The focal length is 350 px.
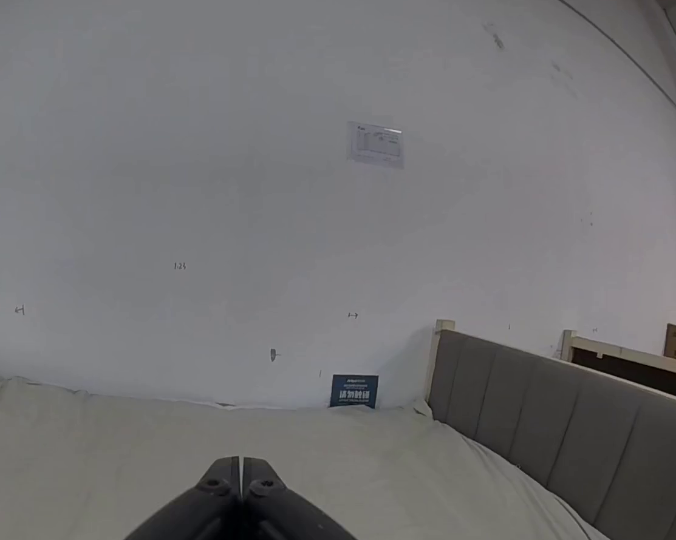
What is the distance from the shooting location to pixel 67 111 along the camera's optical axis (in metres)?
0.943

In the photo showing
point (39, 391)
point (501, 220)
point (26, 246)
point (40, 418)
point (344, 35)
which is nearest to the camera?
point (40, 418)

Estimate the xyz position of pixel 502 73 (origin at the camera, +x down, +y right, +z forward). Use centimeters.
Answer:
(-97.7, 87.5, 147.7)

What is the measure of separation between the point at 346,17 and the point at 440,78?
1.535ft

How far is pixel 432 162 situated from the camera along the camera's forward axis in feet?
4.343

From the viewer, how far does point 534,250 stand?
1.463 metres

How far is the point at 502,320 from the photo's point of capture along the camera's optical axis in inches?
55.05

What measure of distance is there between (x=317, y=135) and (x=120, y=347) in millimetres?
1023

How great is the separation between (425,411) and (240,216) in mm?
916

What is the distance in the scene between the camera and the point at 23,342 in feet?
2.833

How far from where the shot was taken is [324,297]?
118.2cm

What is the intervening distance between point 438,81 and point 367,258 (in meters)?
0.863

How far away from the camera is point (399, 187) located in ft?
4.193

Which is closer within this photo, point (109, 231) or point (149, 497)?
point (149, 497)

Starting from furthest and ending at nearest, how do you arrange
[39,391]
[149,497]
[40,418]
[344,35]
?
[344,35], [39,391], [40,418], [149,497]

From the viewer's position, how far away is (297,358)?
45.19 inches

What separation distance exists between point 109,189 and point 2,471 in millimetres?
951

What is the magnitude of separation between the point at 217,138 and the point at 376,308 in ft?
2.680

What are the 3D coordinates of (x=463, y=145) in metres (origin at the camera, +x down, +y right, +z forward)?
(-0.520, 0.547, 1.373)

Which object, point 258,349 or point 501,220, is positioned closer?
point 258,349

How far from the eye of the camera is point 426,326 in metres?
1.289

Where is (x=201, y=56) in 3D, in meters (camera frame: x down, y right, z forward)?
(-0.835, -0.456, 1.092)

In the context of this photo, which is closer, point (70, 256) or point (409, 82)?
point (70, 256)
